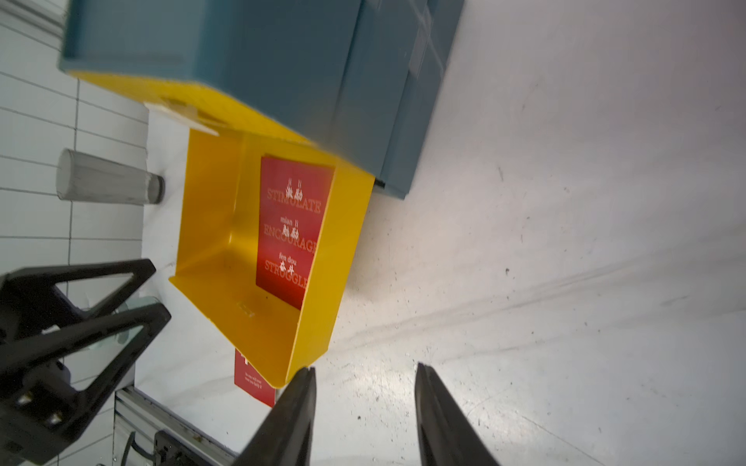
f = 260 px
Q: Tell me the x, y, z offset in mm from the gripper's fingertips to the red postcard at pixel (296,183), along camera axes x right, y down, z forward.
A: (-70, -98, 173)
